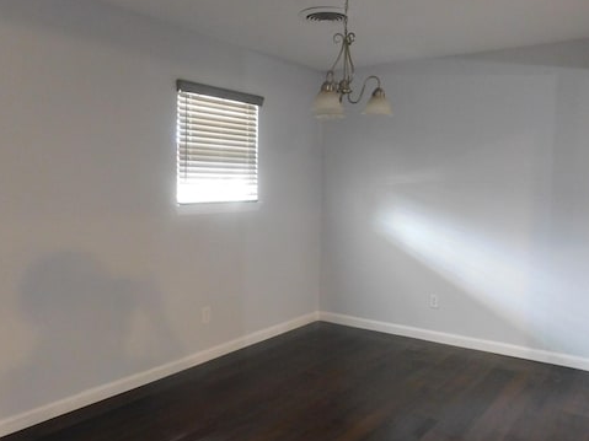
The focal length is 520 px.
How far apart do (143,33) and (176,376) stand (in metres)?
2.35

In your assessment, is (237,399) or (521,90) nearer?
(237,399)

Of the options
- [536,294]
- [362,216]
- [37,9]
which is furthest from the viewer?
[362,216]

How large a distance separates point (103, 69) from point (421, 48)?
2.40 m

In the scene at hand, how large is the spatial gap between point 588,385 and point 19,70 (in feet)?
13.4

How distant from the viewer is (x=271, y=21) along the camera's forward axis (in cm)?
346

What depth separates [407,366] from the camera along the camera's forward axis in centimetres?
394

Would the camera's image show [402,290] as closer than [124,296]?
No

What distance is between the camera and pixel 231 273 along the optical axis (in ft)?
13.8

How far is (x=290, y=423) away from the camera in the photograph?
3008 millimetres

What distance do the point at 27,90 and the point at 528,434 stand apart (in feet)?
11.0

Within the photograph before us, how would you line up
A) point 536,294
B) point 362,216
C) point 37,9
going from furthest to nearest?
point 362,216 > point 536,294 > point 37,9

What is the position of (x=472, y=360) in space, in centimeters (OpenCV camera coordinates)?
(140, 110, 407)

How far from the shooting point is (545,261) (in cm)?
400

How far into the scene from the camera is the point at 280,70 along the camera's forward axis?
14.9ft

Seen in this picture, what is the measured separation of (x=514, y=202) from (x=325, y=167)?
1819 millimetres

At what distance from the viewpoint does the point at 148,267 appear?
11.7 feet

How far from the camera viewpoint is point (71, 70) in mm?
3040

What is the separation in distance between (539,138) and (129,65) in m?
3.03

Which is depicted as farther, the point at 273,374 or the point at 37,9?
the point at 273,374

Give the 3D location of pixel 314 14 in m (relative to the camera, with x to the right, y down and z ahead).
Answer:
(0.12, -1.30, 3.25)

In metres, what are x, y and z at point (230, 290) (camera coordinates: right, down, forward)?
(-0.51, 0.57, 4.22)

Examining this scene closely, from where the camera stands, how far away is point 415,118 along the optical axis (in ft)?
14.9
